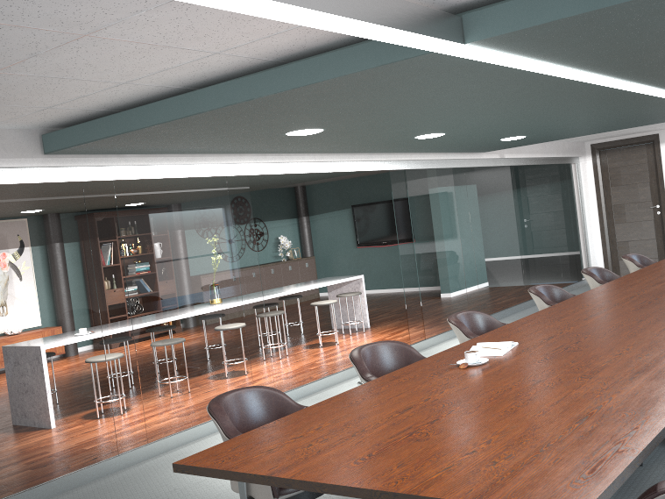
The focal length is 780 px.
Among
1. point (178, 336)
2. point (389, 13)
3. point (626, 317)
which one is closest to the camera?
point (389, 13)

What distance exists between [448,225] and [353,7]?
638cm

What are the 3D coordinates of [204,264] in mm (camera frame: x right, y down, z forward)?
(-946, 110, 5821)

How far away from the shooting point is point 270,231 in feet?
48.9

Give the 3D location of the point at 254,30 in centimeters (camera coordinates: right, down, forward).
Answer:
(-30, -85, 302)

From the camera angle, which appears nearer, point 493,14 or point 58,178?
point 493,14

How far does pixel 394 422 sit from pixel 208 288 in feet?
11.0

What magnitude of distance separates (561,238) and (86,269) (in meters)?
7.81

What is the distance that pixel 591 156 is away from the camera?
11.9 metres

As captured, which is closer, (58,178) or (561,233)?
(58,178)

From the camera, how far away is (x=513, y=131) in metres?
6.92

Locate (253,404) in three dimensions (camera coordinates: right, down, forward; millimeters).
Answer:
(-335, 662, 3347)

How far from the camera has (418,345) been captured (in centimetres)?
795

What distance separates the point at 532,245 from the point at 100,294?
22.0 ft

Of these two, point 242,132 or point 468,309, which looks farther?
point 468,309

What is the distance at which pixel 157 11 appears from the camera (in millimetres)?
2640

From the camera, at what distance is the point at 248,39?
10.3ft

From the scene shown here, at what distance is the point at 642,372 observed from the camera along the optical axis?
115 inches

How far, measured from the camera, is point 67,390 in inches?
192

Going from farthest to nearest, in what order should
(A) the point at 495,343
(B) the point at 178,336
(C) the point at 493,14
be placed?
1. (B) the point at 178,336
2. (A) the point at 495,343
3. (C) the point at 493,14

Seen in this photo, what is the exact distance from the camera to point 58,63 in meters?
3.20

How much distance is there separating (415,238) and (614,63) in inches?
174

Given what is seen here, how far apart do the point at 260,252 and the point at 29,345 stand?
32.7ft
